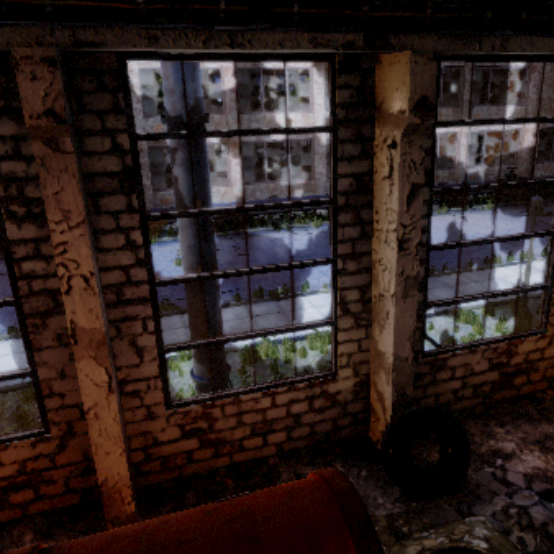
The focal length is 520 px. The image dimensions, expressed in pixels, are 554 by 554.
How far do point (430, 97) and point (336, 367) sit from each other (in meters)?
4.61

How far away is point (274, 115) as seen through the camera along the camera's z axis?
2668 centimetres

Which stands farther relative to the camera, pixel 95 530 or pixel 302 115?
pixel 302 115

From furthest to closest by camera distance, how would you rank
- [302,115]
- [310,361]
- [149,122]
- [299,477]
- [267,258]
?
[302,115], [149,122], [267,258], [310,361], [299,477]

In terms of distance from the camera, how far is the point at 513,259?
19591 mm

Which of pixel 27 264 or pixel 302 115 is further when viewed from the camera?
pixel 302 115

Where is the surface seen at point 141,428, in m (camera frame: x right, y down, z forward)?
(-2.06, 2.34, 8.30)

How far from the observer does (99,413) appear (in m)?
7.17

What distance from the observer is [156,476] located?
28.3 ft

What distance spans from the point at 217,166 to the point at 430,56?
3131 centimetres

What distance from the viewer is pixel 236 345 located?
1434 centimetres

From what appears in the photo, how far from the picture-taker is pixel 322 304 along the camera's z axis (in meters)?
16.8

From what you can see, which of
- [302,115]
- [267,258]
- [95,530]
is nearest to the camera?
[95,530]

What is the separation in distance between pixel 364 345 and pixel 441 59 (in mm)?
4722

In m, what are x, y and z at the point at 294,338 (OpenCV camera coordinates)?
(0.50, 1.67, 14.28)

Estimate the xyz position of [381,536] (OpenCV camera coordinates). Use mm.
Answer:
(1501, 3716, 7397)

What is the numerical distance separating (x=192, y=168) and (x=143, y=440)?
4.29 metres

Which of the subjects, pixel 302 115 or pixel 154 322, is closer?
pixel 154 322

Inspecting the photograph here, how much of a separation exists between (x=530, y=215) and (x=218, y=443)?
76.1ft

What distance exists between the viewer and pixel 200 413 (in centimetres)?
850

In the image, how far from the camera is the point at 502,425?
9.54 meters

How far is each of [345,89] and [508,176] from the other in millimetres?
26202

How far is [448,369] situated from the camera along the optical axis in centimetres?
964
